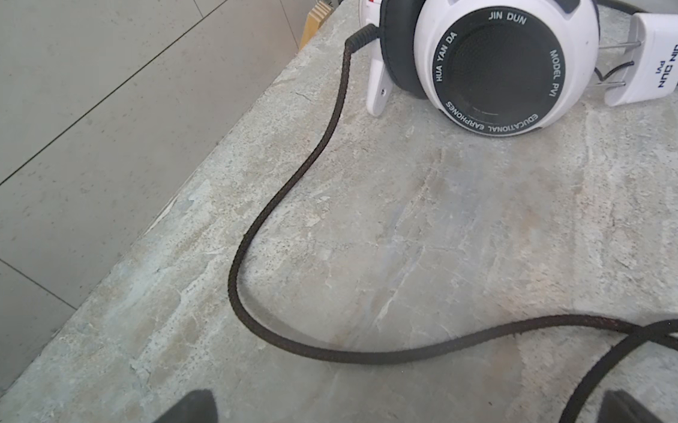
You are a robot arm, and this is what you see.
Prompt: What's the depth to point (515, 97)?
Response: 19.4 cm

Prompt: I'm trying to tell which is farther from the camera, the white-and-black headphones located at (504, 47) or the small wooden block located at (315, 17).
Response: the small wooden block

Prompt: i need the depth for point (441, 290)
Response: 19.0 cm

Prompt: How far is point (360, 408) from me, looking through this camera?
Response: 17.2 cm

